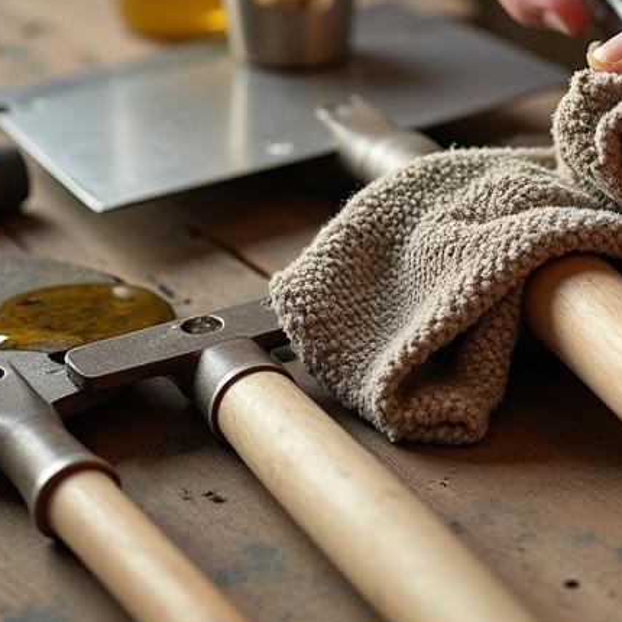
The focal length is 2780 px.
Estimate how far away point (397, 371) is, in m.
0.915
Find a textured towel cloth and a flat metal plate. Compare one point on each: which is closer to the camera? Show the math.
Textured towel cloth: pixel (489, 252), depth ≈ 92.8 cm
Flat metal plate: pixel (253, 106), depth ≈ 112.7 cm
Depths: 92.8 < 112.7
Closer to the camera: textured towel cloth
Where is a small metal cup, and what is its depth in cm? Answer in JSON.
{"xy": [285, 23], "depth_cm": 114.9}
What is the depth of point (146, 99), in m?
1.135
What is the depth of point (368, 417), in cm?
92.5
